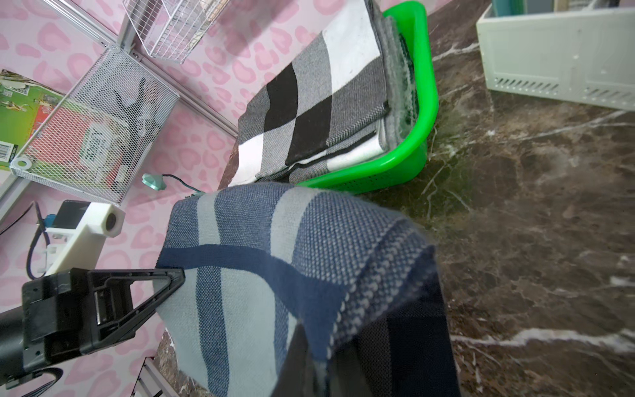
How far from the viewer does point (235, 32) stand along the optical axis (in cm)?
56.9

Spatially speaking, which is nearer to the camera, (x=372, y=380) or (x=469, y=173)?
(x=372, y=380)

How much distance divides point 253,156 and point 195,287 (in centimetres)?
23.7

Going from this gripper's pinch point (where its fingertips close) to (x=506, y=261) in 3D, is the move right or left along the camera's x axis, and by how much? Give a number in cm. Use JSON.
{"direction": "right", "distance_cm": 18.1}

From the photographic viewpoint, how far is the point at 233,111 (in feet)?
2.678

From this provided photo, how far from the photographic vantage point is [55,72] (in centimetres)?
56.3

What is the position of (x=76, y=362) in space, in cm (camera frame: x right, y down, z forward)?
(-57.3, 36.4, 53.2)

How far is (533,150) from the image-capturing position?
0.756ft

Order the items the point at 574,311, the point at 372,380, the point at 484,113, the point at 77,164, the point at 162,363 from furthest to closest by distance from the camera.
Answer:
the point at 162,363, the point at 77,164, the point at 484,113, the point at 574,311, the point at 372,380

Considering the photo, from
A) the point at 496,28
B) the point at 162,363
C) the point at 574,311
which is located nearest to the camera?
the point at 574,311

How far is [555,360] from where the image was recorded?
0.558 ft

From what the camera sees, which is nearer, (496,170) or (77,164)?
(496,170)

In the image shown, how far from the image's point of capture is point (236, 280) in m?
0.211

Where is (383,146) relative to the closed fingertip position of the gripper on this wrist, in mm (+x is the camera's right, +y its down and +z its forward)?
(73, -103, 143)

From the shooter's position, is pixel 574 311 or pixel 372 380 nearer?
pixel 372 380

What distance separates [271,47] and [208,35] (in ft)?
0.574

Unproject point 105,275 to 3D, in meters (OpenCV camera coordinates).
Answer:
(-0.209, 0.071, 0.221)

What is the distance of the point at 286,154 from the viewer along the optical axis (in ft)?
1.125

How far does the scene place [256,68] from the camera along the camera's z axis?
25.37 inches

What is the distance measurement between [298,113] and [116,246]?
24.71 inches

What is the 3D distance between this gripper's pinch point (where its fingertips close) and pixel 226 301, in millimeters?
158

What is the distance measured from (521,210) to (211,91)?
0.853 meters

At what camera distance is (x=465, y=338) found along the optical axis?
0.208 metres

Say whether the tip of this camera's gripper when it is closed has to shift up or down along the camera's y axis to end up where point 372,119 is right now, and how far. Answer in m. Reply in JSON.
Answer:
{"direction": "up", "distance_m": 0.133}

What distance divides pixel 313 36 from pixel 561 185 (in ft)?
1.760

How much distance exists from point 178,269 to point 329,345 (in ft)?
0.780

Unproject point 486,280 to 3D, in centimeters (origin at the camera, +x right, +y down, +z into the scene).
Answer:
(16.6, 7.3, 21.5)
